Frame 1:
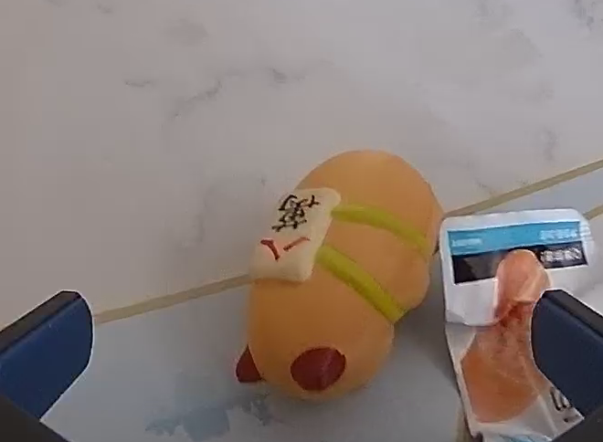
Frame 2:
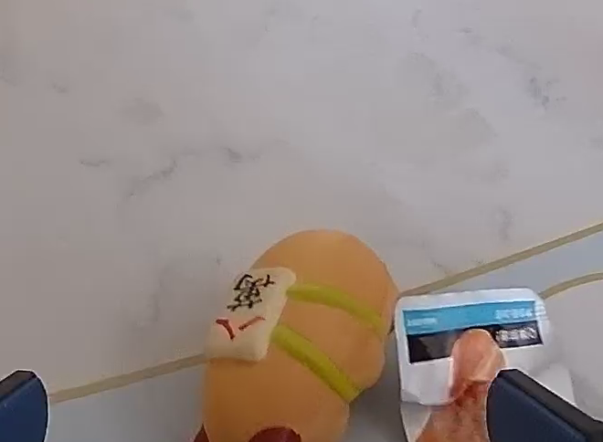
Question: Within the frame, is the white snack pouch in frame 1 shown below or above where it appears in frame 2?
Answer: above

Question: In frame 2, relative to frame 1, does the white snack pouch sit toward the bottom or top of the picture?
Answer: bottom

